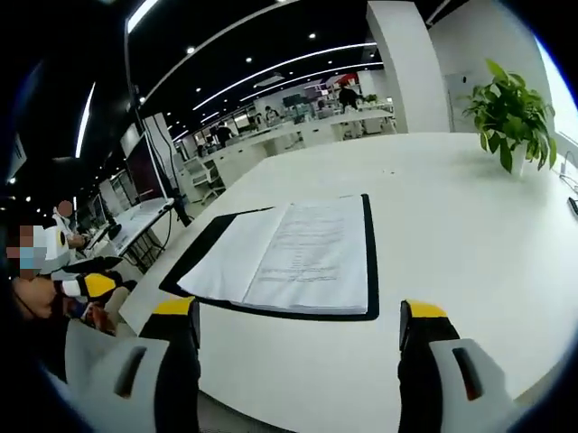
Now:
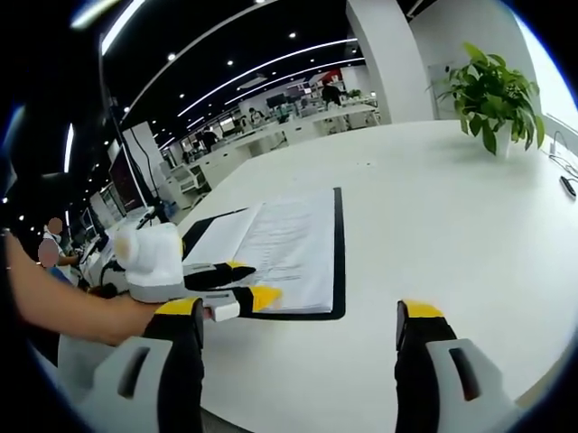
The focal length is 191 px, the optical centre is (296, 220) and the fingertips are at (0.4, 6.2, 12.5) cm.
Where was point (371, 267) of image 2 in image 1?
[401, 272]
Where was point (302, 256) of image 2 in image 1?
[336, 259]
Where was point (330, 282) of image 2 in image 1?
[365, 285]
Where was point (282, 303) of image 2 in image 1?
[318, 303]
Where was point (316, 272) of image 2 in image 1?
[351, 275]
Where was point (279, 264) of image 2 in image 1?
[313, 265]
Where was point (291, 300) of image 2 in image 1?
[327, 301]
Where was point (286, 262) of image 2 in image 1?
[321, 263]
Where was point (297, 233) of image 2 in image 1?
[330, 236]
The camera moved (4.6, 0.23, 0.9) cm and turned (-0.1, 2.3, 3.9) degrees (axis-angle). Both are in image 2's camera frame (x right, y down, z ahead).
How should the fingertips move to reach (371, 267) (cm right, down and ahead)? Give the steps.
Same point in image 1: (401, 272)
Lens distortion: too large to triangulate
Estimated depth ≈ 23.7 cm
Right of the camera ≈ 10.0 cm
Down from the camera ≈ 6.2 cm
From the fingertips = (right, down, depth) - fingertips = (10.0, 6.2, 23.7) - (0.4, 6.2, 12.5) = (9.6, 0.0, 11.2) cm
Between the fingers? no
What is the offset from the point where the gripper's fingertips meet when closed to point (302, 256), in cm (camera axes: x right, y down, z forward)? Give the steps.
Same point in image 1: (336, 259)
Lens distortion: small
Without the rotation = (336, 259) rotated by (0.1, -2.3, -3.9) degrees = (331, 256)
Shift in x = 331 - 302 = 29 px
Pixels from centre = 331 - 296 = 35 px
Depth = (focal length · move right - pixels from centre · move ahead) / shift = (191 · 4.6 - 35 · 0.9) / 29 = (878.6 - 31.5) / 29 = 847.1 / 29 = 29.2 cm
Right of the camera = (x - centre x) · depth / focal length = (302 - 296) · 29.2 / 191 = 0.9 cm
Down from the camera = (y - centre y) · depth / focal length = (256 - 220) · 29.2 / 191 = 5.5 cm
From the fingertips = (right, down, depth) - fingertips = (0.9, 5.5, 29.2) - (0.4, 6.2, 12.5) = (0.5, -0.7, 16.7) cm
Between the fingers? no
